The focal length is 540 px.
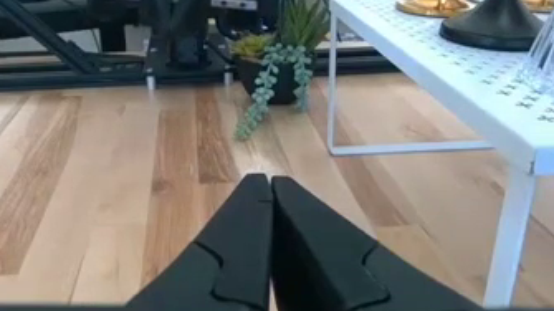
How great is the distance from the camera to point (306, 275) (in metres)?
0.078

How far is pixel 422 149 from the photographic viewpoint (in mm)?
554

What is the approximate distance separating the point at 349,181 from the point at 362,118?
0.489 ft

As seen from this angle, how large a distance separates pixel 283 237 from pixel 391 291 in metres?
0.026

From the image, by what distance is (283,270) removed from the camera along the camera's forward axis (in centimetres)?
9.0

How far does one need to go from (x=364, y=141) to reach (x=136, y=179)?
9.28 inches

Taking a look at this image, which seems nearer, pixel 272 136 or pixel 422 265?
pixel 422 265

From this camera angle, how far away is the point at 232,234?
0.258ft

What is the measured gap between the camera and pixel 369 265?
0.234ft

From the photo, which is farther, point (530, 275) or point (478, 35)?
point (530, 275)

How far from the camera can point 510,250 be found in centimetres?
21.4

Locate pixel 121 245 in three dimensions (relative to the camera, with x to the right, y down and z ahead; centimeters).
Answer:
(-11.7, 6.7, 40.0)

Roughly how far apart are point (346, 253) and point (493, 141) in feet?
0.576

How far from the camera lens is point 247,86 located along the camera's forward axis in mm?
662

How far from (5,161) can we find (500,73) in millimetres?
451

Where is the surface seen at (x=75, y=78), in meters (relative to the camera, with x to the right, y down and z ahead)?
(-0.276, -0.105, 0.706)

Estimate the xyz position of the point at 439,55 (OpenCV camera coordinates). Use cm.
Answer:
(9.1, -5.8, 31.3)

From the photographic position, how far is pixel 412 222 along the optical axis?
1.440 ft

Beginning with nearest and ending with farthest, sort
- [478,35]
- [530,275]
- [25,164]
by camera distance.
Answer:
[478,35], [530,275], [25,164]

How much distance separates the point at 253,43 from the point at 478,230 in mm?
337

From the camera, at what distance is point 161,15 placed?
511 millimetres

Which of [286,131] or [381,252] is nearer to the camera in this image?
[381,252]

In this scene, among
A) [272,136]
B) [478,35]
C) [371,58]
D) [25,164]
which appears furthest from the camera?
[371,58]
